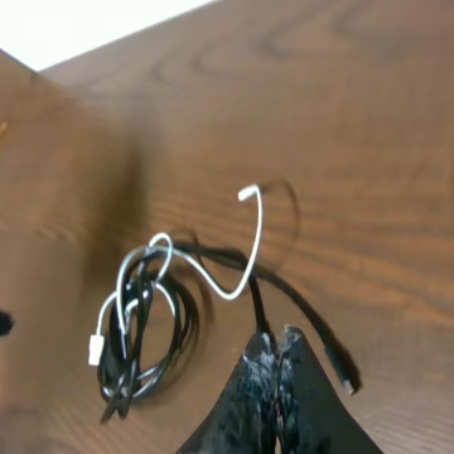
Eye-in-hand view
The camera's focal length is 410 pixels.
Could you work out how far sideways the hand must move to line up with the white plug seen at (97, 339)? Answer: Left: 163 mm
Approach-axis distance from fingertips to the white plug seen at (97, 339), please. Answer: Around 236 mm
